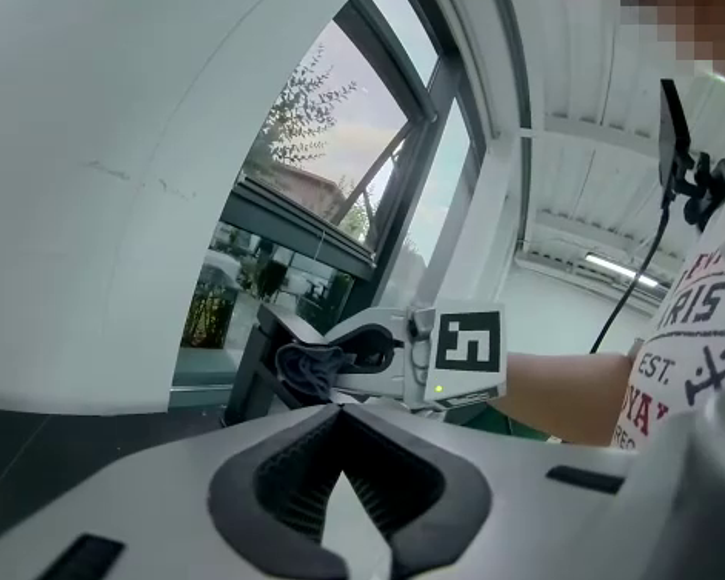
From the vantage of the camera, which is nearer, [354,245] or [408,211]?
[354,245]

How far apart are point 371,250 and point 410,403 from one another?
0.83m

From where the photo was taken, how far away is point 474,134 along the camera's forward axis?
5.229 feet

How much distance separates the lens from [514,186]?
2.31 m

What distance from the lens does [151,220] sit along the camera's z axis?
0.591ft

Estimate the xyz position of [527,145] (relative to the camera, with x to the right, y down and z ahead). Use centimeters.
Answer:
(158.7, -135.9, 178.8)

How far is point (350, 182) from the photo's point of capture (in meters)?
0.83

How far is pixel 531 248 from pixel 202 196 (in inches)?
195.04

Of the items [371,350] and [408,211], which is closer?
[371,350]

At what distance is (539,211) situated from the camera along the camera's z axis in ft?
9.46

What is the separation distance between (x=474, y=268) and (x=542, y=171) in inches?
63.47

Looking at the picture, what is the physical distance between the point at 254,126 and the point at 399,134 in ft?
3.11

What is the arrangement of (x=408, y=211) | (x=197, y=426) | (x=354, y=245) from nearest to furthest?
(x=197, y=426) → (x=354, y=245) → (x=408, y=211)

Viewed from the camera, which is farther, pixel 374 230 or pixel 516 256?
pixel 516 256

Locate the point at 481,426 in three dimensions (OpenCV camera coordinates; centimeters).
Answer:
(78.2, 87.7, 131.2)

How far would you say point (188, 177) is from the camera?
7.72 inches

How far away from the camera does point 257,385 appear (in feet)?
0.82

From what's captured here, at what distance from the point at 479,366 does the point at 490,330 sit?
0.103ft

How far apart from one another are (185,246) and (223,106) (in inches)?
6.61

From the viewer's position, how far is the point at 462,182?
1749 millimetres

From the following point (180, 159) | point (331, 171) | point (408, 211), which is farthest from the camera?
point (408, 211)

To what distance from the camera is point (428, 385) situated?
0.591 ft

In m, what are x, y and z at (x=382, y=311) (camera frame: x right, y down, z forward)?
(0.023, 0.024, 0.262)
